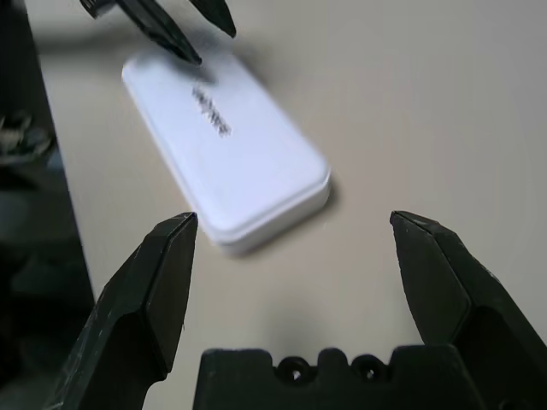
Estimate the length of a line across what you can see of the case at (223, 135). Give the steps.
True size ≈ 8.9 cm
Opposite edges: (167, 166), (278, 106)
Size in pixels = √((278 - 167)² + (166 - 106)²) = 126 px
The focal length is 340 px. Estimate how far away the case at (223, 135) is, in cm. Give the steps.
Depth = focal length × true size / size in pixels = 340 × 8.9 / 126 = 24.0 cm
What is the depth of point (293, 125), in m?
0.232
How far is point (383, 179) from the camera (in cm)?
22.4
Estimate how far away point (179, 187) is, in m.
0.240
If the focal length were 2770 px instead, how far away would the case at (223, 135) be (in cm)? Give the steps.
Depth = focal length × true size / size in pixels = 2770 × 8.9 / 126 = 195.7 cm
